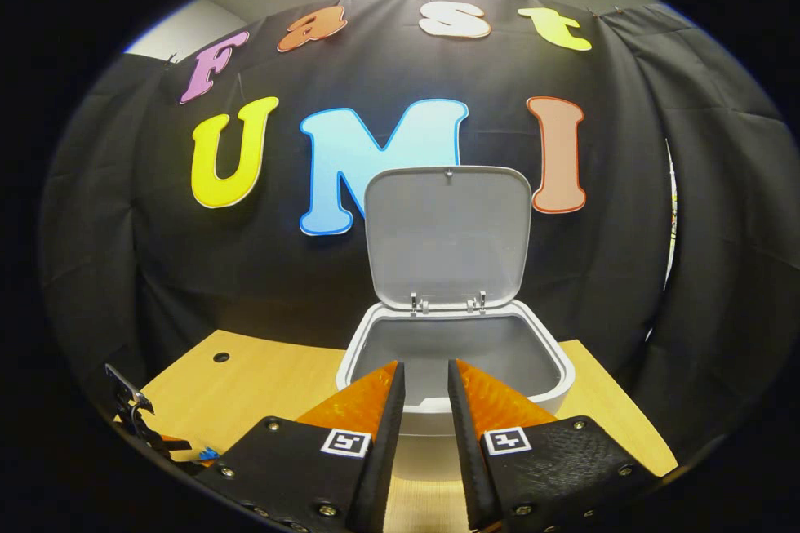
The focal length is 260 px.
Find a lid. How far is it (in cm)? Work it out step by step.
Position in the image: (446, 213)
Edges: (366, 237), (528, 237)
Apparent span = 528 - 366 = 162 px
Actual span ≈ 18.9 cm
Distance from the camera = focal length · actual span / apparent span = 260 · 18.9 / 162 = 30.3 cm
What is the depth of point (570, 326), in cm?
59.2
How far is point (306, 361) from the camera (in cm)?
55.5
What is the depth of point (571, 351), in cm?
56.6
